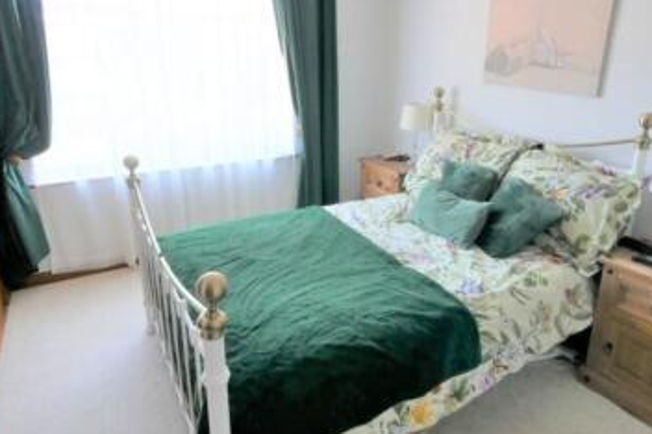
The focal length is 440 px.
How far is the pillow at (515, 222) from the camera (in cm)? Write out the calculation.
Edge pixels: (539, 189), (490, 256)
Physical span: about 39.7 cm
Span in pixels = sqrt((539 - 490)^2 + (256 - 189)^2) = 83 px
Distance = focal length * physical span / span in pixels = 440 * 39.7 / 83 = 210.5 cm
